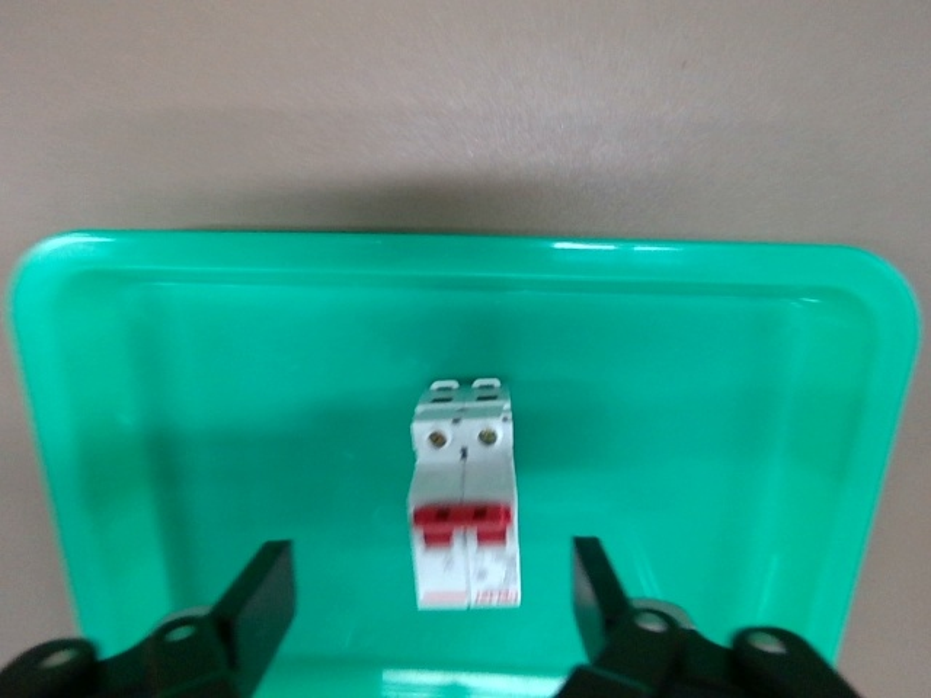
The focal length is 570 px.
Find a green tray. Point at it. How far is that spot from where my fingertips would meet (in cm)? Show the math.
Where the fingertips would meet: at (431, 556), depth ≈ 16.4 cm
Green tray: at (816, 378), depth ≈ 22.3 cm
Forward = object depth - fingertip depth = 22.3 - 16.4 = 5.9 cm
Right of the fingertips ≈ 15.0 cm
Down from the fingertips ≈ -4.9 cm
Total distance = sqrt(forward^2 + right^2 + down^2) = sqrt(5.9^2 + 15.0^2 + (-4.9)^2) = 16.8 cm
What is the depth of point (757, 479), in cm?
24.6
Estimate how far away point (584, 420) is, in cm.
24.1
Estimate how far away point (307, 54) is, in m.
0.203
